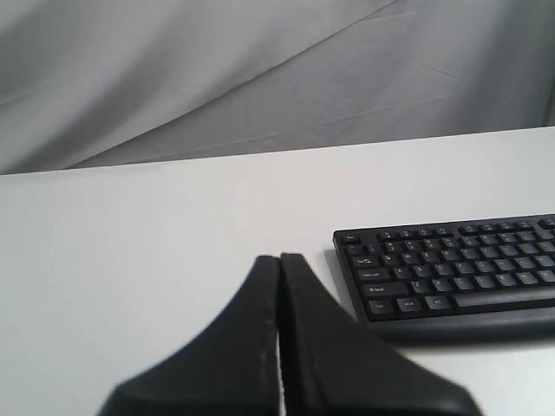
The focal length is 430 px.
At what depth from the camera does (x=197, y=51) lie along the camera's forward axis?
0.86 m

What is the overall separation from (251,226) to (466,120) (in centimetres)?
75.0

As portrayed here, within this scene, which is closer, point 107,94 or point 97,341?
point 97,341

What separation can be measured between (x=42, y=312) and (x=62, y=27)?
58.3cm

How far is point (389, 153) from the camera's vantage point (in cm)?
62.7

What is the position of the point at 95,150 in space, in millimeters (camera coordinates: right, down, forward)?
(-386, -82, 920)

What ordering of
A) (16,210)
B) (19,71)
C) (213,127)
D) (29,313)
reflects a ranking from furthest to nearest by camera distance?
(213,127) > (19,71) > (16,210) > (29,313)

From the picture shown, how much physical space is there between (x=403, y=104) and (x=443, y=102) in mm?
93

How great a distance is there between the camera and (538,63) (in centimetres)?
95.5

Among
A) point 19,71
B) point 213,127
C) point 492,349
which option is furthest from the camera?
point 213,127

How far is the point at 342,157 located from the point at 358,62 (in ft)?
1.31

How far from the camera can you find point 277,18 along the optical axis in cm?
85.6

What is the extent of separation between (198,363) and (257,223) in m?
0.43

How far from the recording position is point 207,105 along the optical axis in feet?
3.05

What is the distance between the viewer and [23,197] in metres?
0.57

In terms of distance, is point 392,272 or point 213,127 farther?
point 213,127

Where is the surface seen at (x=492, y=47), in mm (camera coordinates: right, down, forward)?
(472, -308, 937)

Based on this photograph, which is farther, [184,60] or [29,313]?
[184,60]

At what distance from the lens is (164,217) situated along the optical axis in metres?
0.52

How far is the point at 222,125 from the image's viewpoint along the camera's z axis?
0.96 metres

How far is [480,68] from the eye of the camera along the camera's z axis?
0.96m

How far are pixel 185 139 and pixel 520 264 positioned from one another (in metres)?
0.74

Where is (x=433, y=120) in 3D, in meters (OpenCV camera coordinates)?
(0.376, -0.164, 1.025)
